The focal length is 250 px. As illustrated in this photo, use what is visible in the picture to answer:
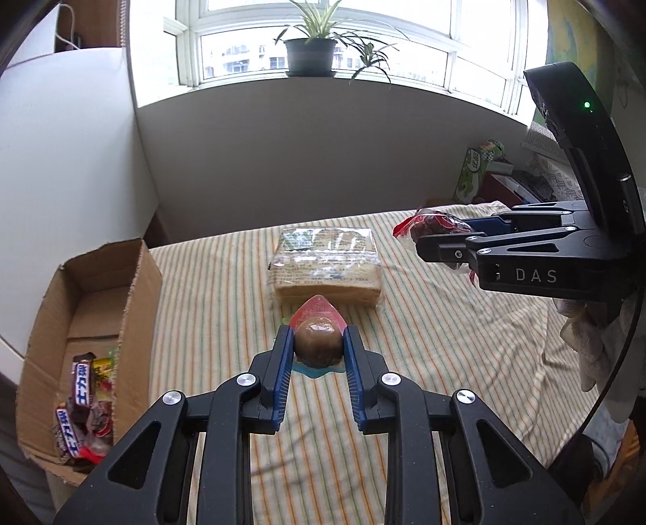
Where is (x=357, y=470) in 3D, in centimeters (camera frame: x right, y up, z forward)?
(2.9, -15.1, 13.8)

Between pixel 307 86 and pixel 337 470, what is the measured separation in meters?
0.743

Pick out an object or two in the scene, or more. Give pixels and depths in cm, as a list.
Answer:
- cake (434, 228): 15.5 cm
- bread pack (328, 267): 24.0 cm
- brown egg (318, 341): 10.6 cm

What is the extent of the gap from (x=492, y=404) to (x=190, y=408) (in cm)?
24.3

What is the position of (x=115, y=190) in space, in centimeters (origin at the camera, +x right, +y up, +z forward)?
(-45.1, 17.3, 39.3)

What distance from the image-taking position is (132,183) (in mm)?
470

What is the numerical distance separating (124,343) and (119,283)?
5.96 inches

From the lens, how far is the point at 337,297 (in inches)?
9.31

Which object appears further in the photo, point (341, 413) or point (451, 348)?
point (451, 348)

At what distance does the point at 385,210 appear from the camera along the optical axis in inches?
34.92

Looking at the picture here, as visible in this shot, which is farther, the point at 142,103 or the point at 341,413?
the point at 142,103

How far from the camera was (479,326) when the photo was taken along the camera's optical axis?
229 millimetres

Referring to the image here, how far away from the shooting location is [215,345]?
213mm

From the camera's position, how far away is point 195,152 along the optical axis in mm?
574

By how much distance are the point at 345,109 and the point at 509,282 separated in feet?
2.245

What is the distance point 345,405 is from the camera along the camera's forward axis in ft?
0.584

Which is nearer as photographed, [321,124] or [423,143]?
[321,124]

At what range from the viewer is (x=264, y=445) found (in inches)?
5.96
